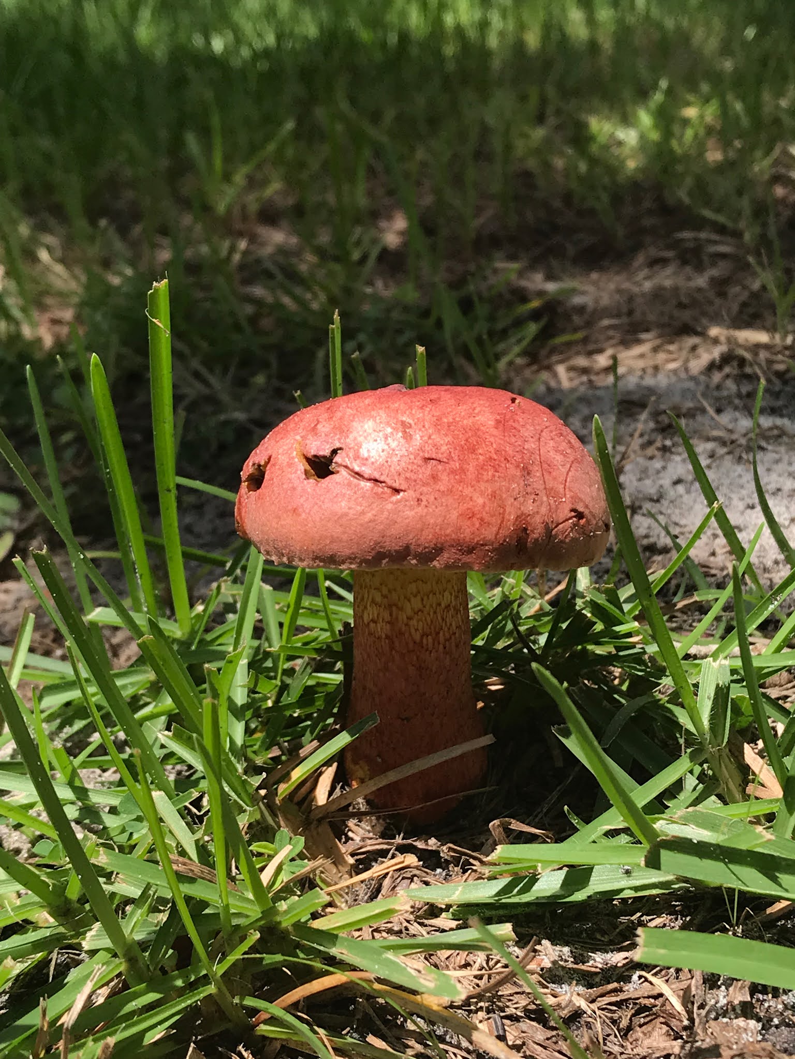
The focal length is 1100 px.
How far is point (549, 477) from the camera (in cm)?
21.7
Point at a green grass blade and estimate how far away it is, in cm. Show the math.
Location: (165, 445)
Edges: (156, 283), (185, 635)
Apparent size = sqrt((185 - 156)**2 + (635 - 283)**2) = 353 px
Actual size ~ 8.2 cm
Distance = focal length * actual size / apparent size = 1100 * 8.2 / 353 = 25.6 cm
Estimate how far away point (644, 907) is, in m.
0.213
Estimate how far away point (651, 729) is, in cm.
25.1
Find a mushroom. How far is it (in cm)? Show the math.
Location: (420, 548)
Edges: (410, 819), (429, 387)
Apparent size = sqrt((429 - 410)**2 + (819 - 387)**2) = 432 px
Actual size ~ 8.6 cm
Distance = focal length * actual size / apparent size = 1100 * 8.6 / 432 = 21.9 cm
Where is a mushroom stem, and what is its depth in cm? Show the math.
Location: (413, 686)
Edges: (405, 568), (422, 822)
Apparent size = sqrt((422 - 405)**2 + (822 - 568)**2) = 255 px
Actual size ~ 5.7 cm
Distance = focal length * actual size / apparent size = 1100 * 5.7 / 255 = 24.6 cm
